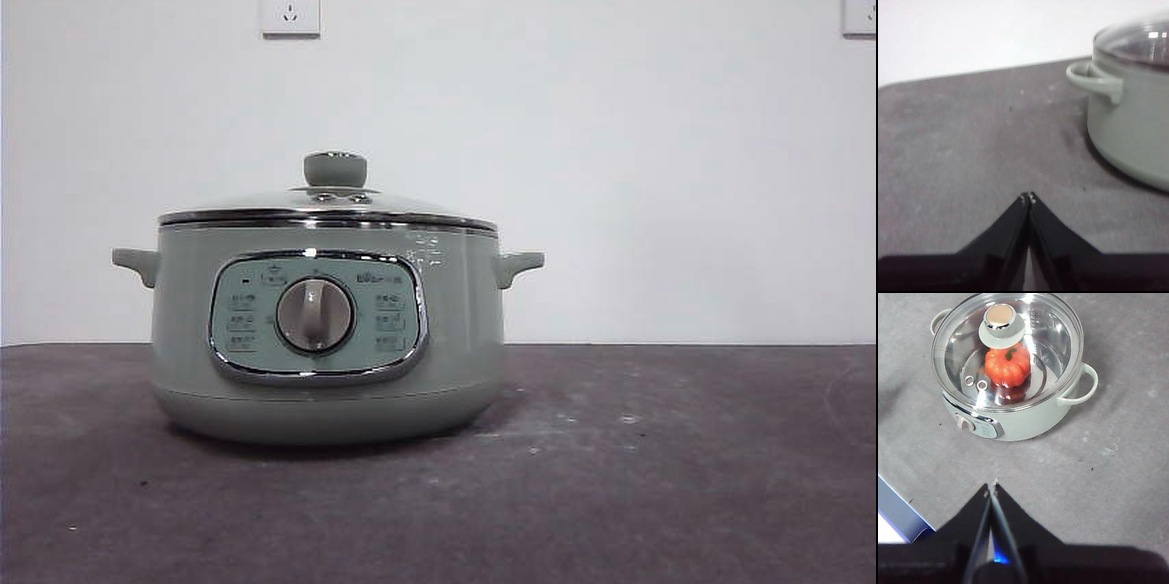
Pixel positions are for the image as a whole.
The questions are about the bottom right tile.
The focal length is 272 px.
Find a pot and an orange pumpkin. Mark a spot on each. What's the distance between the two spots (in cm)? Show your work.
Pot: pixel (1036, 424), depth ≈ 43.9 cm
Orange pumpkin: pixel (1007, 366), depth ≈ 45.8 cm
Offset in the image plane ≈ 10.8 cm
Depth offset = 45.8 - 43.9 = 1.9 cm
Total distance = √(offset in the image plane² + depth offset²) = √(10.8² + 1.9²) = 11.0 cm
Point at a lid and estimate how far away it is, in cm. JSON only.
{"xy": [1005, 354], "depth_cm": 45.6}
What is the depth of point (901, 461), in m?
0.536
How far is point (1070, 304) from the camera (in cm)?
61.7
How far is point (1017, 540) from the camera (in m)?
0.081
